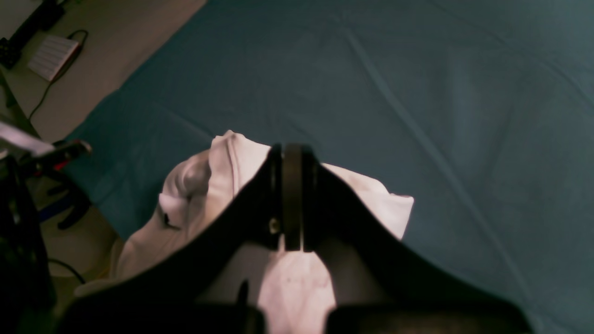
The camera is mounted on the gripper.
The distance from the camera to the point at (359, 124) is 11.2 inches.
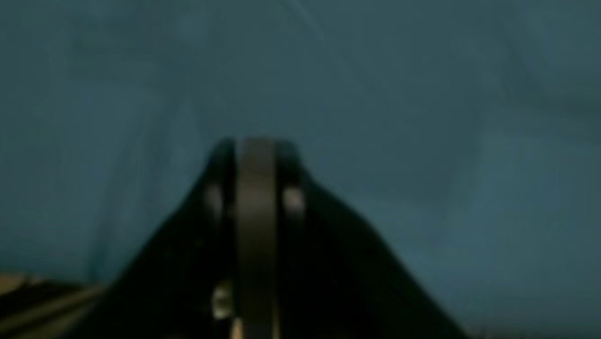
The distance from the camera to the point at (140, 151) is 7.8 inches.
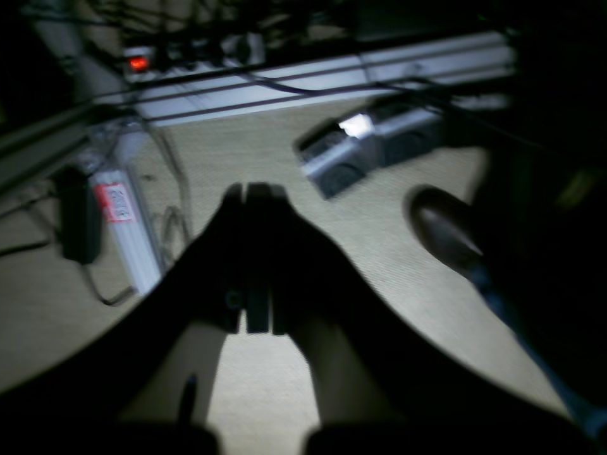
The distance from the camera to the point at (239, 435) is 39.4 inches.
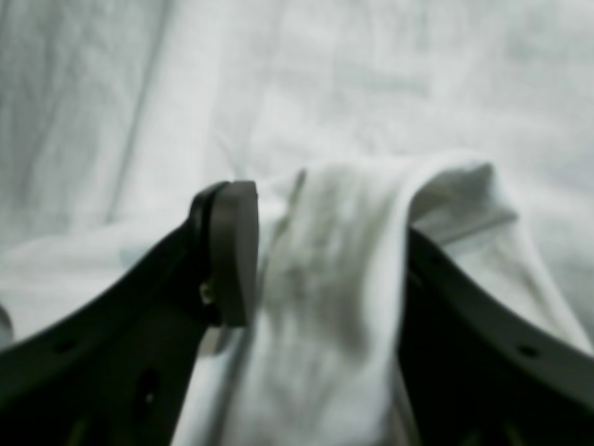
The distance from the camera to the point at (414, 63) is 5.9 inches.
